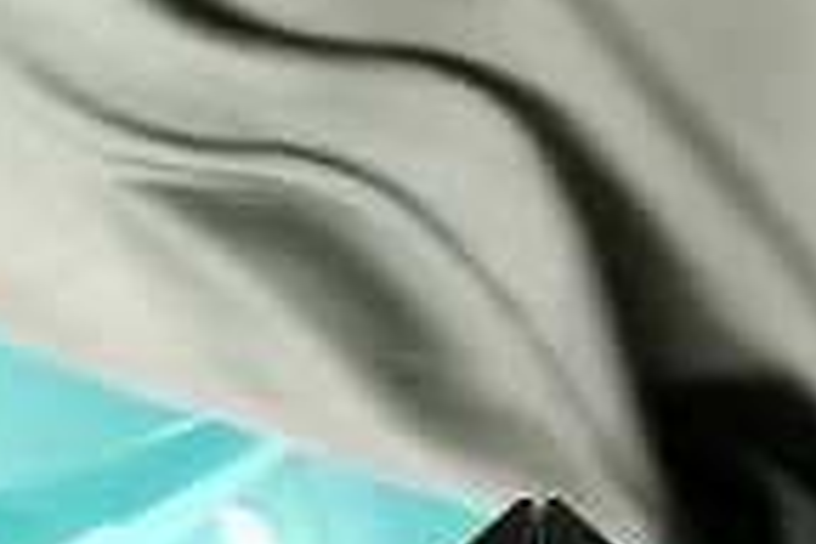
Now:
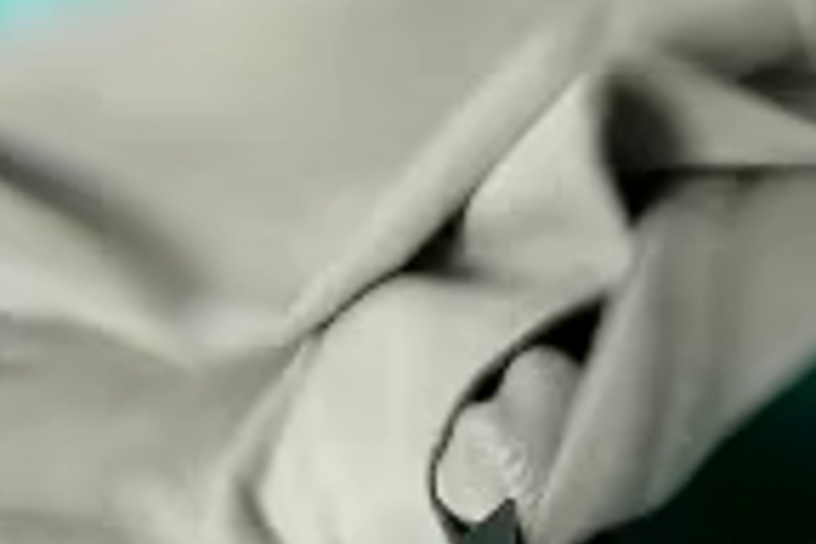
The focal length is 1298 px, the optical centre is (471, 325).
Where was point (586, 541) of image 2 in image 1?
on the gripper
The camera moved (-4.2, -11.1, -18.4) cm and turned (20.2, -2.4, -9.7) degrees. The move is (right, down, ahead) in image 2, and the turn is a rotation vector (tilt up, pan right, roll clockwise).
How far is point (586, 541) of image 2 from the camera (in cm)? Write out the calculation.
In image 1: it moves with the camera, so can't triangulate
Depth by eye ≈ 14.6 cm
